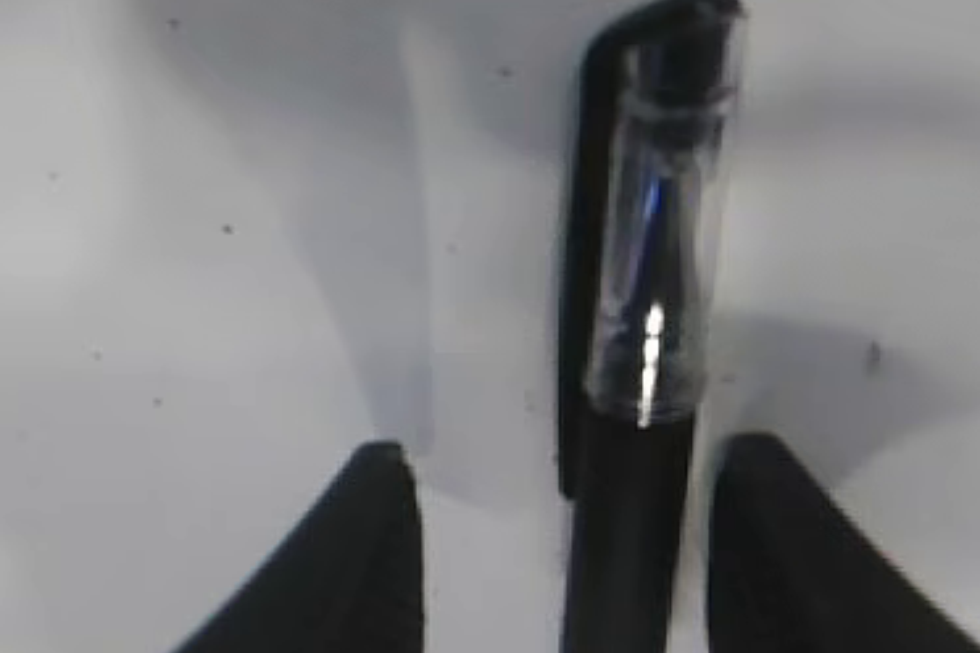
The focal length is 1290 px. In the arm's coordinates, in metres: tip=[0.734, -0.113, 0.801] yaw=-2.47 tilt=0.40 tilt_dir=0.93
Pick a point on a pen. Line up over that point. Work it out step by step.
Pen: pixel (646, 309)
Spot straight below the gripper: (559, 475)
Gap right in the picture: about 0.009 m
Gap up in the picture: about 0.024 m
Picture right, in the arm's axes = (cos(yaw), sin(yaw)) = (cos(-2.47), sin(-2.47)) = (-0.783, -0.622)
Picture up, in the arm's axes = (-sin(yaw), cos(yaw)) = (0.622, -0.783)
Move = gap right * picture right + gap up * picture up = 0.009 * (-0.783, -0.622) + 0.024 * (0.622, -0.783) = (0.008, -0.024) m
Target = tip + move = (0.734, -0.113) + (0.008, -0.024) = (0.742, -0.137) m
Distance to move = sqrt(0.008^2 + (-0.024)^2) = 0.025 m
Lined up before the move (within 0.02 m)? 0.025 >= 0.02, so no
